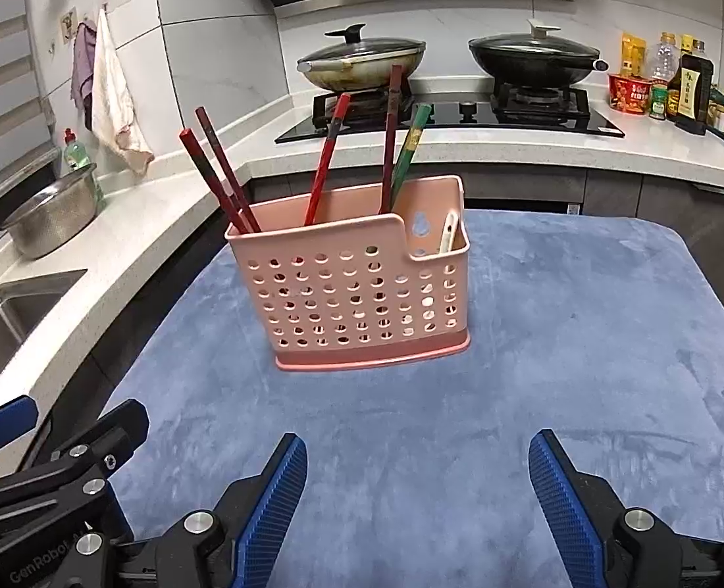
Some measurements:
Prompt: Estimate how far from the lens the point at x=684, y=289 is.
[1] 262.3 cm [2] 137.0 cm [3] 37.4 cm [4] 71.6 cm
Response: [3]

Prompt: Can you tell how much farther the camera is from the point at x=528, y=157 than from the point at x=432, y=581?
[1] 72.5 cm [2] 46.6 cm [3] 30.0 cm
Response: [2]

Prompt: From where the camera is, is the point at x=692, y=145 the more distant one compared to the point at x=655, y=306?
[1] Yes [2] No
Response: [1]

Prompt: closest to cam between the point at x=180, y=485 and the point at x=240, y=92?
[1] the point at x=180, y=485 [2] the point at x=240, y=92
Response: [1]

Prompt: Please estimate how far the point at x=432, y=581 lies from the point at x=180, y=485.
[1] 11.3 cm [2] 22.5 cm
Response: [2]

